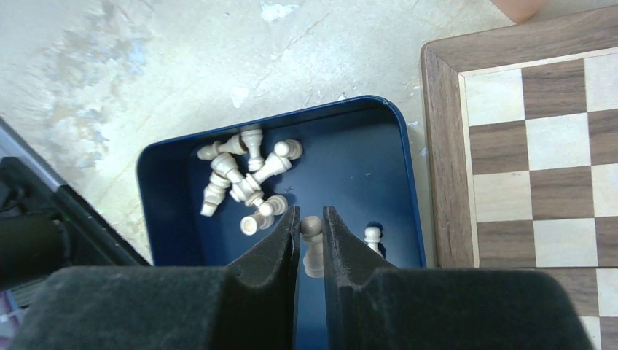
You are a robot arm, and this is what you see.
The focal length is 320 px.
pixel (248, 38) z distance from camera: 0.25 m
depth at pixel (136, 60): 0.28 m
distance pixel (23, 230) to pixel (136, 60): 0.18 m
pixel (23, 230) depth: 0.27 m
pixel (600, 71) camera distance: 0.17 m
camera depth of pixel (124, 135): 0.29 m
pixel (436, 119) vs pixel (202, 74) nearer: Pixel (436, 119)
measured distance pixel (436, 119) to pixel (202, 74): 0.19 m
